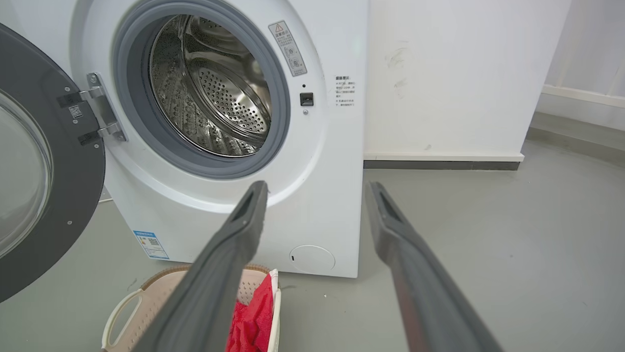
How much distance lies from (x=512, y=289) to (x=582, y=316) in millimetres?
146

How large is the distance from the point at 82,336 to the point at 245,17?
817mm

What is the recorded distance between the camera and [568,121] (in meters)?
1.258

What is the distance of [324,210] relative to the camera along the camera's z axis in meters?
0.531

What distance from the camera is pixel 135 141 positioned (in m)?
0.532

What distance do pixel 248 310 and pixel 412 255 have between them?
0.522 meters

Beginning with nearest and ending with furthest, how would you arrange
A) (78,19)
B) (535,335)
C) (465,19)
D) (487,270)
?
(78,19) < (535,335) < (487,270) < (465,19)

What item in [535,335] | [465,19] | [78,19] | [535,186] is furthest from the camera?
[535,186]

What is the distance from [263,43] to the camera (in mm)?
390

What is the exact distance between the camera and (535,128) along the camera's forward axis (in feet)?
4.071

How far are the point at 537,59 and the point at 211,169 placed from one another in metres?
1.097

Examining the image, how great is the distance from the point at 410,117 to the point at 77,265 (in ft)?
4.205

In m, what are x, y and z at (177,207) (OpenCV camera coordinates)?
(-0.323, 0.076, 0.591)

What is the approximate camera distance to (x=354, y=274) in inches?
25.12

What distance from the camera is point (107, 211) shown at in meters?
1.024

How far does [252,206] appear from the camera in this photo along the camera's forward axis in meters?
0.095

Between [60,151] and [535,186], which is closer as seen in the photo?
[60,151]

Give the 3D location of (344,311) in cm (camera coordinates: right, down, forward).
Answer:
(7.6, 33.0, 60.4)

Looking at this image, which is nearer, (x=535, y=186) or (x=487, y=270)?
(x=487, y=270)

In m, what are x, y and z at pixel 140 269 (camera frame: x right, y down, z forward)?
(-0.528, 0.285, 0.747)

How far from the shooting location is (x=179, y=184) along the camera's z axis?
574mm

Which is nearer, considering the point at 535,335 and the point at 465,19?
the point at 535,335

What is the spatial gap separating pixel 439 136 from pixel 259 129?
2.340ft
